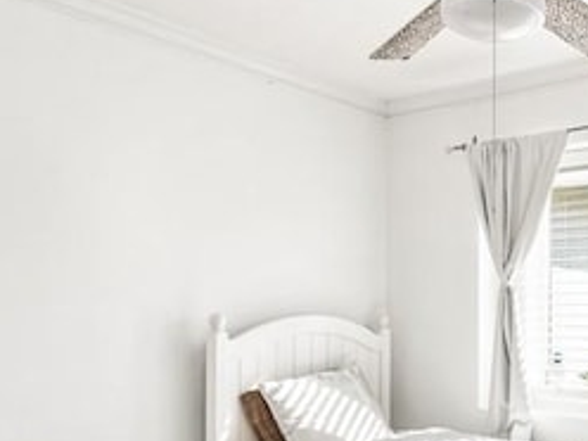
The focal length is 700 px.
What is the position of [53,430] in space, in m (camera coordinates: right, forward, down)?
(-0.90, 2.94, 0.83)

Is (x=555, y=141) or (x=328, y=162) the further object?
(x=328, y=162)

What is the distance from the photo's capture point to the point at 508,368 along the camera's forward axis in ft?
11.1

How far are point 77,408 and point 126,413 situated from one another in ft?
0.70

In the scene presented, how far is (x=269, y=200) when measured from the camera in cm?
374

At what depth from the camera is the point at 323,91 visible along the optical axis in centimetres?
401

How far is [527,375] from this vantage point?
11.4ft

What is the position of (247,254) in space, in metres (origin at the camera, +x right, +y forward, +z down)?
(-0.20, 3.61, 0.18)

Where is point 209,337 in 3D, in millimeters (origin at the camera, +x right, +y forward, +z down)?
(-354, 3304, 540)

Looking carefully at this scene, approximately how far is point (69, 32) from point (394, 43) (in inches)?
55.1

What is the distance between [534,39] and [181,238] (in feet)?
6.02

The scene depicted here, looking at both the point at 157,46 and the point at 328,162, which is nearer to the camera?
the point at 157,46

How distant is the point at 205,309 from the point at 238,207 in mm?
525

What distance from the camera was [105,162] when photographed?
3.21 metres

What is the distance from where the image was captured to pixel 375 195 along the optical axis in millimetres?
4248

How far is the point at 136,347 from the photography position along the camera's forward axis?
3.20 m

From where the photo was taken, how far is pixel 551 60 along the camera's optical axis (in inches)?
134

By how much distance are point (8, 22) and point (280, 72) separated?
4.05 ft

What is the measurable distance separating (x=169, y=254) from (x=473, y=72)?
1.77 metres

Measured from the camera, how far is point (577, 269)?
3495mm
